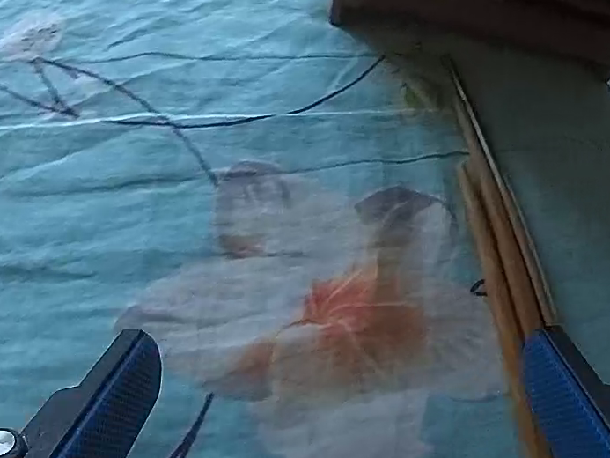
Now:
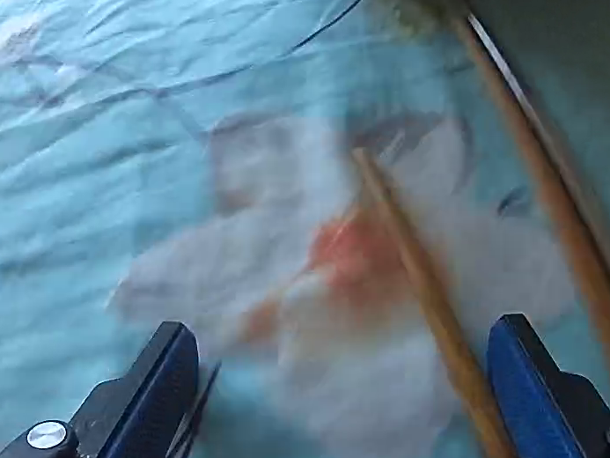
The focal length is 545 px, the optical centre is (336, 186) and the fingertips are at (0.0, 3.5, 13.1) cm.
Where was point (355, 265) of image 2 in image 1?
[343, 322]
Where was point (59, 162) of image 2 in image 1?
[72, 176]
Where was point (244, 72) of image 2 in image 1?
[258, 122]
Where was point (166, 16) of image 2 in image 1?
[188, 47]
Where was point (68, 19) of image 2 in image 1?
[90, 27]
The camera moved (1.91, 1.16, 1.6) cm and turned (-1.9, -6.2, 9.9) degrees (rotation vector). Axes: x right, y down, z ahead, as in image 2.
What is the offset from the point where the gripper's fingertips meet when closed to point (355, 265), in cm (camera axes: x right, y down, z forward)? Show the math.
Same point in image 1: (343, 322)
Lens distortion: small
Without the rotation = (343, 322) rotated by (1.9, 6.2, -9.9) degrees = (424, 296)
Disparity in x = 424 - 355 = 69 px
Pixels from centre = 424 - 336 = 88 px
Depth = (focal length * move right - pixels from centre * move ahead) / disparity = (545 * 1.91 - 88 * 1.6) / 69 = (1040.95 - 140.8) / 69 = 900.15 / 69 = 13.0 cm
Right of the camera = (x - centre x) * depth / focal length = (355 - 336) * 13.0 / 545 = 0.5 cm
Down from the camera = (y - centre y) * depth / focal length = (265 - 186) * 13.0 / 545 = 1.9 cm
Offset = (right, down, depth) - fingertips = (0.5, 1.9, 13.0) - (0.0, 3.5, 13.1) = (0.5, -1.6, -0.1) cm
Between the fingers? maybe
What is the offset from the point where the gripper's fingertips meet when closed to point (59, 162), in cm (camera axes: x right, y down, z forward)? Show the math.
Same point in image 1: (72, 176)
Lens distortion: noticeable, but triangulation still works here
Without the rotation = (72, 176) rotated by (1.9, 6.2, -9.9) degrees = (142, 197)
Disparity in x = 142 - 59 = 83 px
Pixels from centre = 142 - 336 = -194 px
Depth = (focal length * move right - pixels from centre * move ahead) / disparity = (545 * 1.91 - (-194) * 1.6) / 83 = (1040.95 - (-310.4)) / 83 = 1351.35 / 83 = 16.3 cm
Right of the camera ≈ -9.1 cm
Down from the camera ≈ -0.8 cm
Offset = (right, down, depth) - fingertips = (-9.1, -0.8, 16.3) - (0.0, 3.5, 13.1) = (-9.1, -4.3, 3.2) cm
Between the fingers? no
